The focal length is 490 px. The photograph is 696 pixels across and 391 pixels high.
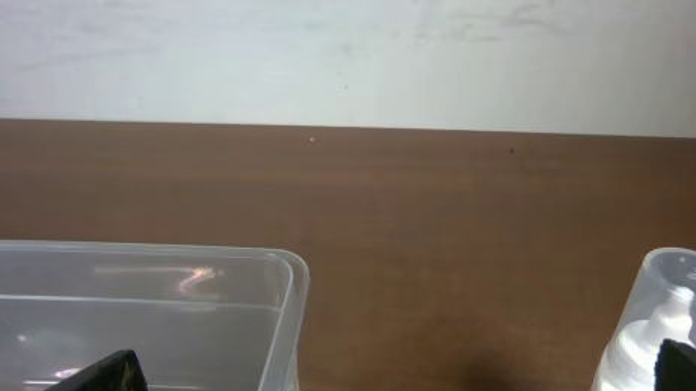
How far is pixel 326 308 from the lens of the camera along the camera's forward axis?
34.6cm

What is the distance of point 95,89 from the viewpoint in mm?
649

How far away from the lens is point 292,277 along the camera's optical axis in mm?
221

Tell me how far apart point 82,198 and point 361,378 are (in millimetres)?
351

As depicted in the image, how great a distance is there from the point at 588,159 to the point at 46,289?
20.21 inches

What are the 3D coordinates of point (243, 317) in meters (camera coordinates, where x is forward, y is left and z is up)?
(0.259, 0.054, -0.064)

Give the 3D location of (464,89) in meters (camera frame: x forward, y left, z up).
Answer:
(0.595, -0.144, 0.130)

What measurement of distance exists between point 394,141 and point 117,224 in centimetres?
31.0

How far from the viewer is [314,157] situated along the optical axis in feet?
1.829

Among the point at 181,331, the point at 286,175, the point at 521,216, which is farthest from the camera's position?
the point at 286,175

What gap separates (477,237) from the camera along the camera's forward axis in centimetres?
41.2

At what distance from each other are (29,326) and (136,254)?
89mm

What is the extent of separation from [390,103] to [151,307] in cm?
42.3

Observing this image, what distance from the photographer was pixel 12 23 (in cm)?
61.9

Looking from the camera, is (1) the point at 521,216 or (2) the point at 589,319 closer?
(2) the point at 589,319

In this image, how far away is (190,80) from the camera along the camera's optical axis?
629 millimetres

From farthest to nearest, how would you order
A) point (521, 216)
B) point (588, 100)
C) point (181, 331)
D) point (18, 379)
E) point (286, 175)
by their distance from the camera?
point (588, 100), point (286, 175), point (521, 216), point (18, 379), point (181, 331)

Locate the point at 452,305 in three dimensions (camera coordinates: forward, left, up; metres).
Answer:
(0.344, -0.074, -0.078)

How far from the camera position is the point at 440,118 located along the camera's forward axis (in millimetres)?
617

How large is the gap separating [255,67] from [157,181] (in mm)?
190

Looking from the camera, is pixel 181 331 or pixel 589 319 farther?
pixel 589 319

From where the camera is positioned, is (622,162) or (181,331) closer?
(181,331)

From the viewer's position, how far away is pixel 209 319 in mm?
262
